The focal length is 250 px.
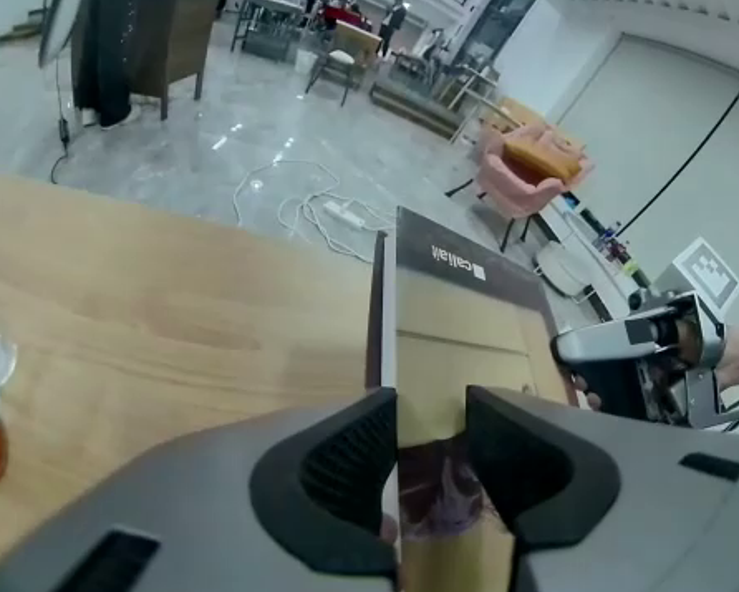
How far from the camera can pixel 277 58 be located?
2.559 meters

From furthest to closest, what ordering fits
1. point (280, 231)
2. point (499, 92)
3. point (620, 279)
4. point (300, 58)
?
point (499, 92) → point (300, 58) → point (620, 279) → point (280, 231)

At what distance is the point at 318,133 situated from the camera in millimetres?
1594

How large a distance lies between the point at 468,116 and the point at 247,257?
12.528 ft

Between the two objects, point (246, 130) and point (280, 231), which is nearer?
point (280, 231)

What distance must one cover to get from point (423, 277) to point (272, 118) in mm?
1974

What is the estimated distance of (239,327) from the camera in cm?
25.5

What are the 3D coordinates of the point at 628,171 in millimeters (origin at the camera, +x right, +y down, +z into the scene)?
(2714, -1300, 1560)

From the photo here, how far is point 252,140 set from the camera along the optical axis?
1262mm

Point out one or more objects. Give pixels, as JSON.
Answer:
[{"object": "book", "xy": [456, 319]}]

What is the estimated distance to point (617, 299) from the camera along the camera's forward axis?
1.545 metres

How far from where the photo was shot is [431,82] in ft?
12.327

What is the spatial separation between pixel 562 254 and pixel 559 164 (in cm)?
70.8

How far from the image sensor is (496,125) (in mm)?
2372

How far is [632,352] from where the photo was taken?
0.114 m

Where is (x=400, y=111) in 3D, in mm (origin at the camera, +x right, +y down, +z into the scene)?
(307, -2466, 2842)

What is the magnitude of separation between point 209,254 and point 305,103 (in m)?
2.328

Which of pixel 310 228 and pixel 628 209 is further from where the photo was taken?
pixel 628 209
